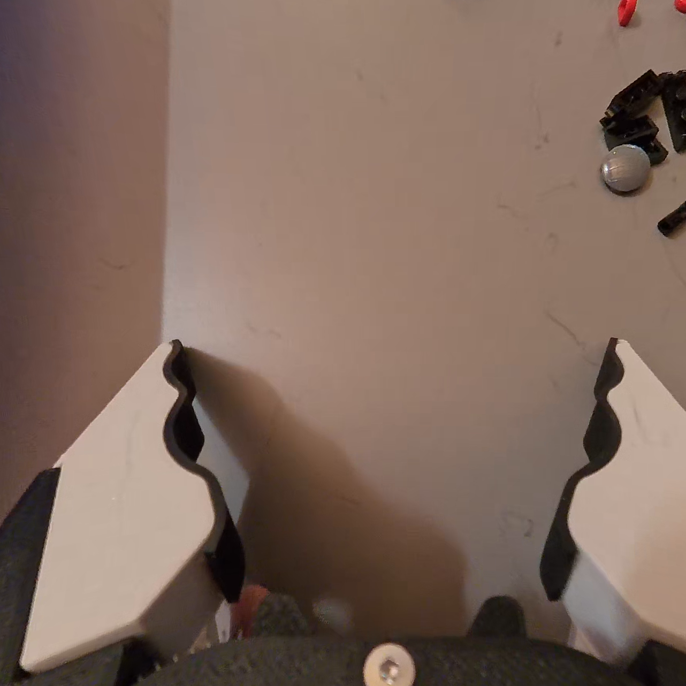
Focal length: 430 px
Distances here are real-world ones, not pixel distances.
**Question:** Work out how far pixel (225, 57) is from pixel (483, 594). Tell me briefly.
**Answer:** Straight-line distance, pixel (225, 57) to pixel (483, 594): 0.207 metres.

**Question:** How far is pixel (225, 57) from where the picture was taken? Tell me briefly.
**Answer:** The distance between the lens and pixel (225, 57) is 0.176 metres.

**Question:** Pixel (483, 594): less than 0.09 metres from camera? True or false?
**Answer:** false

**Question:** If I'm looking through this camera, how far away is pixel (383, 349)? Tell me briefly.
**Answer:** In camera coordinates, pixel (383, 349) has a depth of 0.143 metres.

